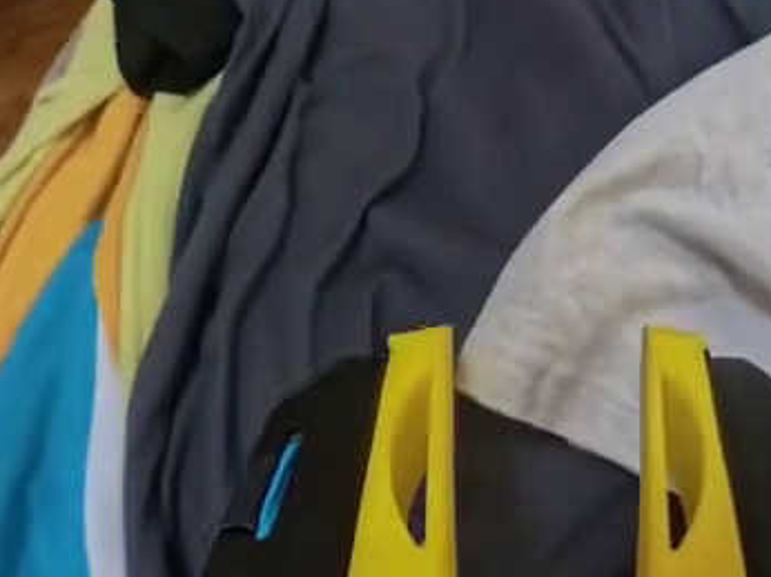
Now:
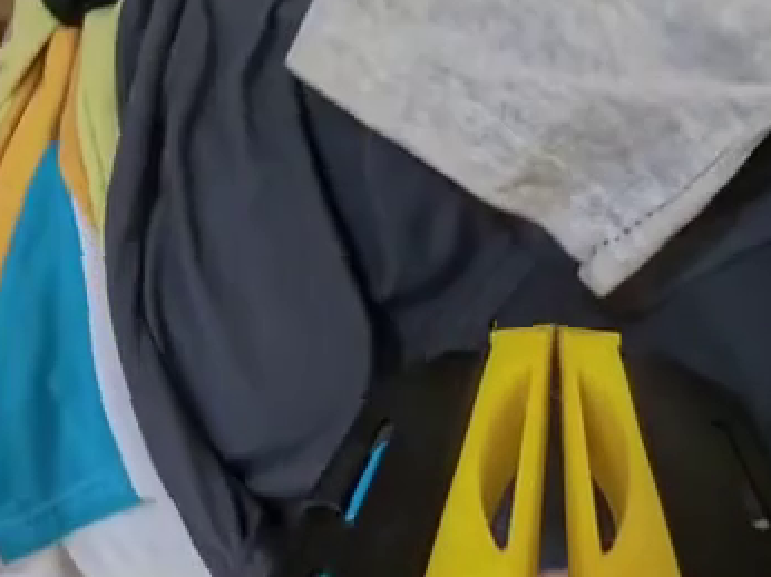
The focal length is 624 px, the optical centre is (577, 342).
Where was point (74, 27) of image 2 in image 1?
[141, 99]
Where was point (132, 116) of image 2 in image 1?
[188, 267]
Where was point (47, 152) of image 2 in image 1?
[82, 238]
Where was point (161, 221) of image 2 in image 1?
[195, 399]
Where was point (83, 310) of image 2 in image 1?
[84, 435]
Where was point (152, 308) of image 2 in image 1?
[169, 489]
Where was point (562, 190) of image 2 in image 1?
hidden
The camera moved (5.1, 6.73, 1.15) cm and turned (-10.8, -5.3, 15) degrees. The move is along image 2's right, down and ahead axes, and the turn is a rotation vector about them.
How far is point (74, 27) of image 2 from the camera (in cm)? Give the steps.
Same point in image 1: (141, 99)
Lens distortion: too large to triangulate
Depth by eye: about 29.4 cm
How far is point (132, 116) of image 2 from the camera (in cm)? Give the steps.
Same point in image 1: (188, 267)
Lens distortion: too large to triangulate
Depth by eye: about 23.5 cm
